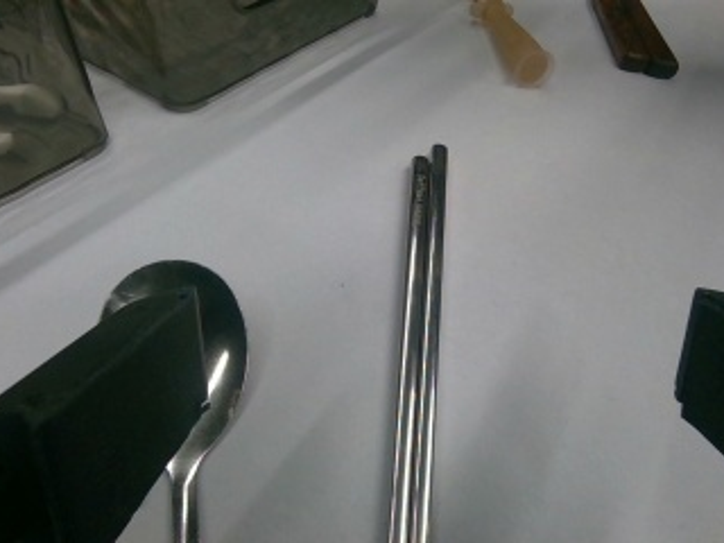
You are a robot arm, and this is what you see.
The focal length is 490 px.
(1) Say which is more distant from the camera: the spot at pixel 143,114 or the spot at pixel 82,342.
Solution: The spot at pixel 143,114.
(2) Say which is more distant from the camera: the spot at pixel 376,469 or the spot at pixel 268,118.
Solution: The spot at pixel 268,118.
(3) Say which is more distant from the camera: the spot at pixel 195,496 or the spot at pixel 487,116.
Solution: The spot at pixel 487,116.
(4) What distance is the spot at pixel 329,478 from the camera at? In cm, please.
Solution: 12.3 cm.
